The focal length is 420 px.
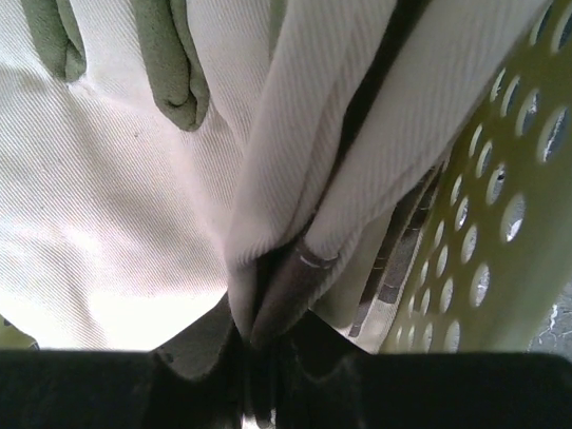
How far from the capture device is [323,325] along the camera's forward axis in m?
0.097

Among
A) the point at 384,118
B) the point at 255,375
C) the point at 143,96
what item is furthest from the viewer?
the point at 143,96

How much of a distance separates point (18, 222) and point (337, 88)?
121mm

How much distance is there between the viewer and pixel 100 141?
127mm

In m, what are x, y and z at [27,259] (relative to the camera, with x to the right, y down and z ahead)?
(-0.089, 0.016, 0.138)

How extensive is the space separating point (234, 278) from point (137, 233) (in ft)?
0.232

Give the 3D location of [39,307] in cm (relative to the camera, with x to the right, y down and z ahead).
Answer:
(-8.9, 3.3, 14.3)

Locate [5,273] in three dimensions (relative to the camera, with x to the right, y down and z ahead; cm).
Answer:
(-9.6, 2.0, 13.7)

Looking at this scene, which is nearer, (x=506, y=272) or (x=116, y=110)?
(x=506, y=272)

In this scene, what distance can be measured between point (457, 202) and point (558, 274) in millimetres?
42

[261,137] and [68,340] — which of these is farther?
[68,340]

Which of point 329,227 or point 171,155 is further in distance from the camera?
point 171,155

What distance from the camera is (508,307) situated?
0.241 ft

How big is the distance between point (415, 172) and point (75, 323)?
0.138 m

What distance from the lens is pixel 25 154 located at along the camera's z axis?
0.403ft

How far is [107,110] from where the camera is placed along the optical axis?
12.4 centimetres

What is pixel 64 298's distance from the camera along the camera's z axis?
14.4 centimetres

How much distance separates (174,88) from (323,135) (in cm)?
5.9

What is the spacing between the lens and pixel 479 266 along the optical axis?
8.7cm

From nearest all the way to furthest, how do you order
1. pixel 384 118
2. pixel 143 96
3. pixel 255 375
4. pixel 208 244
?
pixel 384 118
pixel 255 375
pixel 143 96
pixel 208 244

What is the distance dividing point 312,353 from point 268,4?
0.071 meters

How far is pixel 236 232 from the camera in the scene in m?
0.076

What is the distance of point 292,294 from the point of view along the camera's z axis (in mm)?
82
